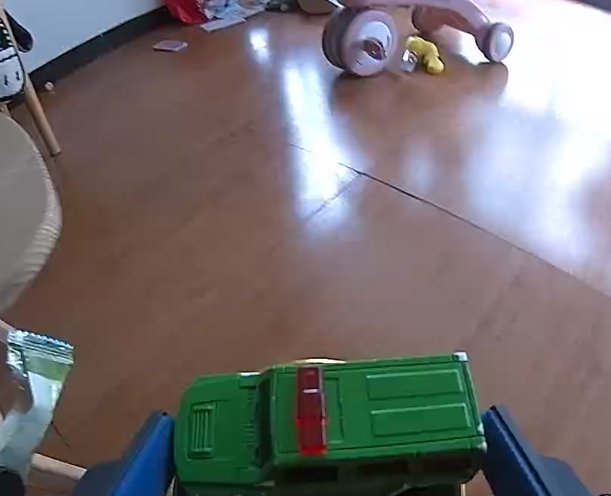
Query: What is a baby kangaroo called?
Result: A joey
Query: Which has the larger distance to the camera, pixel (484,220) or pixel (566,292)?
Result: It would be pixel (484,220).
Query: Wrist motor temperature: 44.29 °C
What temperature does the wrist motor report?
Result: 44.29 °C
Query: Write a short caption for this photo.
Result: A robot gripper with a toy above a shiny brown floor
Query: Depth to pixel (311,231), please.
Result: 914 millimeters or so.
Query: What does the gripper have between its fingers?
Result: A green toy car
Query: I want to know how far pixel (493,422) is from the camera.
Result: Its depth is about 96 millimeters.
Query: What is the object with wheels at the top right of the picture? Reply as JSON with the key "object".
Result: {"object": "pink ride-on toy"}
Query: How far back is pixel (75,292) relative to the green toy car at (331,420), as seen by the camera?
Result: Pixel (75,292) is 773 millimeters farther back.
